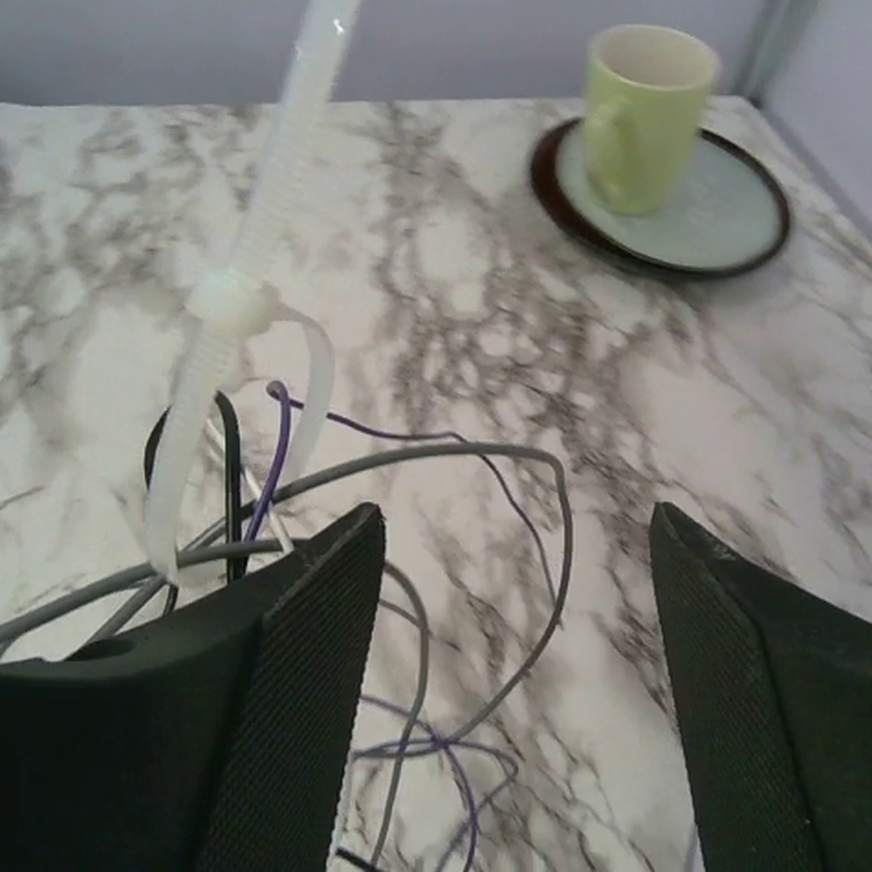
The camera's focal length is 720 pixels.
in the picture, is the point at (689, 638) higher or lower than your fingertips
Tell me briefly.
The point at (689, 638) is lower in the picture.

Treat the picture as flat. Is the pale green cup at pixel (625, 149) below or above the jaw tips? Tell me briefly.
The pale green cup at pixel (625, 149) appears above the jaw tips in the picture.

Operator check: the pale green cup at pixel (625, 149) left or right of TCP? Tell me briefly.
Right for the pale green cup at pixel (625, 149).

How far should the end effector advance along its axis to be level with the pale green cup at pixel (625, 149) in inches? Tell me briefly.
14.3 inches from the fingertips.

